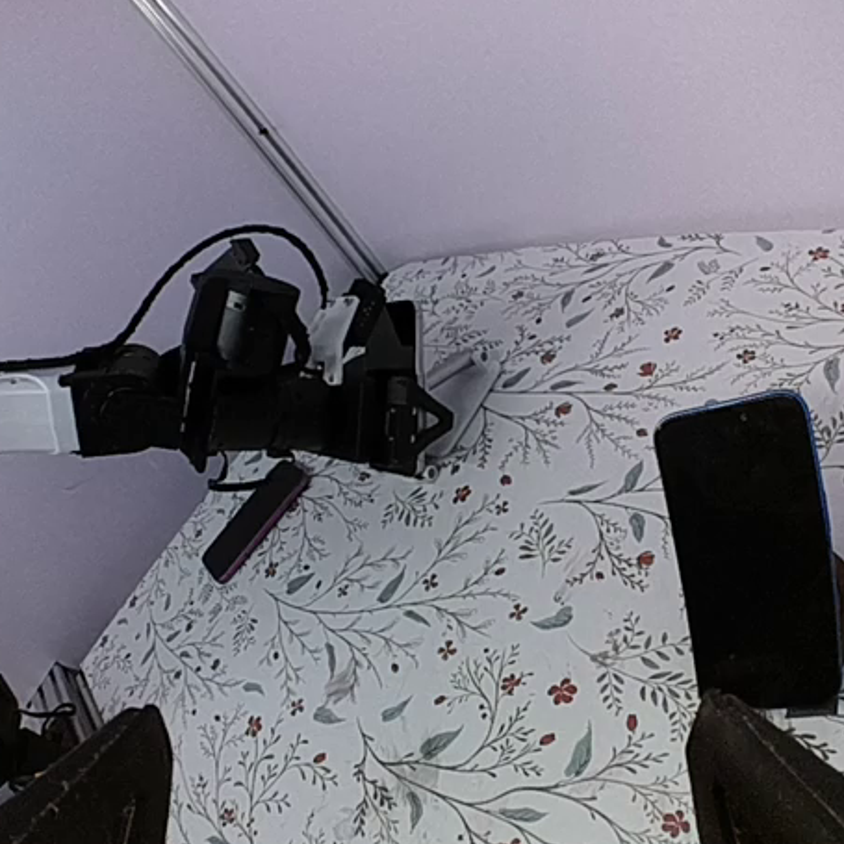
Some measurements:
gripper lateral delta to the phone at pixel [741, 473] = Right 13.3 cm.
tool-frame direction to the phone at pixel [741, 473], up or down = Down.
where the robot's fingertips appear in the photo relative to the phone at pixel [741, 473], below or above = Below.
